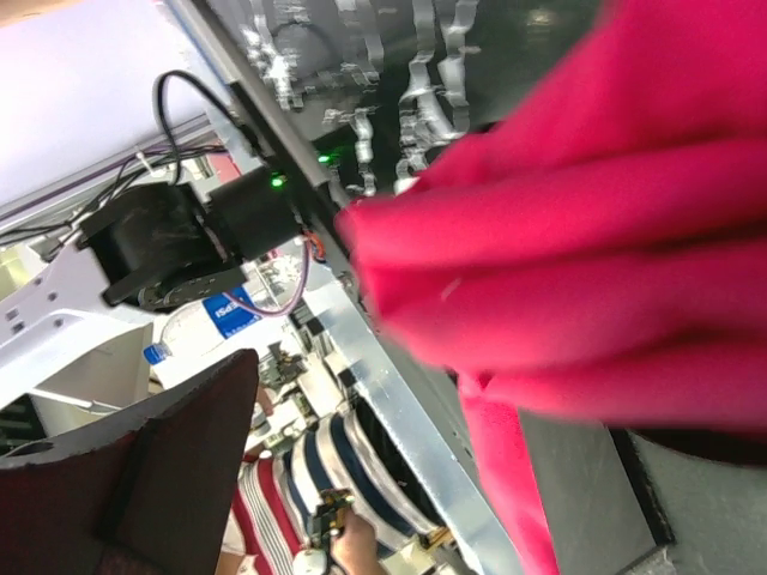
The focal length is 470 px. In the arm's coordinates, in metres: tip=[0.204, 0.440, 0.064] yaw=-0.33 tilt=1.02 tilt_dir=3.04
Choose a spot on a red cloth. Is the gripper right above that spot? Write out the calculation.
Red cloth: at (573, 262)
Where the gripper would land: (516, 274)
Error right in the image ~ 0.030 m
Error up in the image ~ 0.076 m
Image right, in the arm's axes = (cos(yaw), sin(yaw)) = (cos(-0.33), sin(-0.33)) = (0.946, -0.324)
Image up, in the arm's axes = (-sin(yaw), cos(yaw)) = (0.324, 0.946)
Move = error right * image right + error up * image up = 0.030 * (0.946, -0.324) + 0.076 * (0.324, 0.946) = (0.053, 0.062) m
Goal = tip + move = (0.204, 0.440) + (0.053, 0.062) = (0.257, 0.502) m
Length of the move = sqrt(0.053**2 + 0.062**2) = 0.082 m
Lined up (within 0.02 m)? 0.082 >= 0.02, so no
